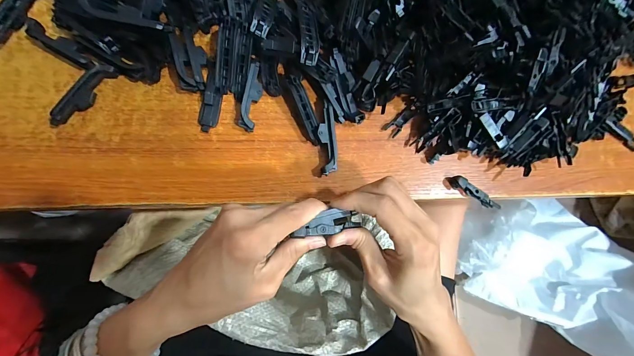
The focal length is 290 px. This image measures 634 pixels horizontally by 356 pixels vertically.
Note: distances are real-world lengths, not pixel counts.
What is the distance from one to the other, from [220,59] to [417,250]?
0.25 meters

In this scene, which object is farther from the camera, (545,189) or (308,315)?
(308,315)

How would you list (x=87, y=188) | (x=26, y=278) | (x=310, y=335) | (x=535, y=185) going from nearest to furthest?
(x=87, y=188)
(x=535, y=185)
(x=310, y=335)
(x=26, y=278)

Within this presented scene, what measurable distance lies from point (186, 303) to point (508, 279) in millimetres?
891

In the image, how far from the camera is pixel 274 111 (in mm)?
300

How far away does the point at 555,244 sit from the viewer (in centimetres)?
90.3

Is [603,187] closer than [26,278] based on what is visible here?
Yes

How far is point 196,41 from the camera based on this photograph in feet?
0.99

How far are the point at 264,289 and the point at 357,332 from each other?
0.21 meters

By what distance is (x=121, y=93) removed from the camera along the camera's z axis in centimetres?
29.0

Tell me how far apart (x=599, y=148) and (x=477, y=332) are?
0.80 meters

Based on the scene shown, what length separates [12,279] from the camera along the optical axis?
50.6cm

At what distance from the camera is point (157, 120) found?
0.948 ft

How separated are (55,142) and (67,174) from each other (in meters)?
0.03

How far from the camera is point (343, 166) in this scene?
0.30 metres

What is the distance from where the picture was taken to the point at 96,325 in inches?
8.42

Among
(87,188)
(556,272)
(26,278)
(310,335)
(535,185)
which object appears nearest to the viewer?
(87,188)

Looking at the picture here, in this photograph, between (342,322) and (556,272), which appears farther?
(556,272)

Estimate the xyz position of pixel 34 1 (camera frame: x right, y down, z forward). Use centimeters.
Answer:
(-28.7, -18.0, 29.2)

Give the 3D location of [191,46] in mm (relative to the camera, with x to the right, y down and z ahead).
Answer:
(-124, -131, 286)

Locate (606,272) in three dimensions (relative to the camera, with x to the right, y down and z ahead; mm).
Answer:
(840, 275, 834)

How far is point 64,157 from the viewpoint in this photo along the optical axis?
0.28 meters

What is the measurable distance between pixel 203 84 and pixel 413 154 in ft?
0.75
